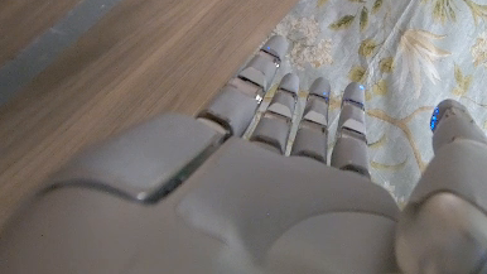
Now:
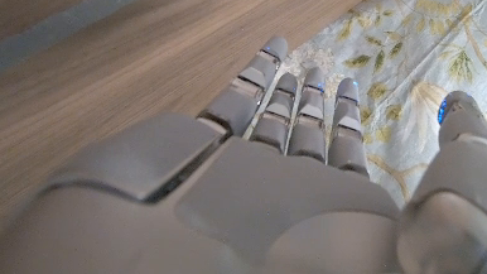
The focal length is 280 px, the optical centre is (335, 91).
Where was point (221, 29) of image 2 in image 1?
[206, 16]
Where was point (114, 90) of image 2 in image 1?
[114, 99]
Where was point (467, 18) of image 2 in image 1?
out of view
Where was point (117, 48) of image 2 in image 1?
[110, 56]
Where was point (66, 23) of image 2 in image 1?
[55, 39]
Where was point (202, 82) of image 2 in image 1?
[196, 75]
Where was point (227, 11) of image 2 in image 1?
out of view
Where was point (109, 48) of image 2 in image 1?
[102, 57]
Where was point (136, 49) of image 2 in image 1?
[129, 53]
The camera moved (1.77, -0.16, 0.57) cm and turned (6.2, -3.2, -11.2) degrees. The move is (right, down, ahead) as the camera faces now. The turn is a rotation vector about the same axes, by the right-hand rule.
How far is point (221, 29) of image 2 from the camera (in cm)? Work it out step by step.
In image 1: (206, 16)
Lens distortion: small, but non-square pixels can throw off triangulation
Estimated depth ≈ 29.5 cm
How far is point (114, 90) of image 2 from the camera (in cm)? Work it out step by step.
In image 1: (114, 99)
Lens distortion: small
Without the rotation = (114, 99) rotated by (-6.2, 3.2, 11.2) degrees = (138, 88)
Parallax in x = 138 − 114 = 24 px
Pixels from centre = 138 − 335 = -197 px
Depth = (focal length × move right − pixels from centre × move ahead) / parallax = (280 × 1.77 − (-197) × 0.57) / 24 = (495.6 − (-112.29)) / 24 = 607.89 / 24 = 25.3 cm
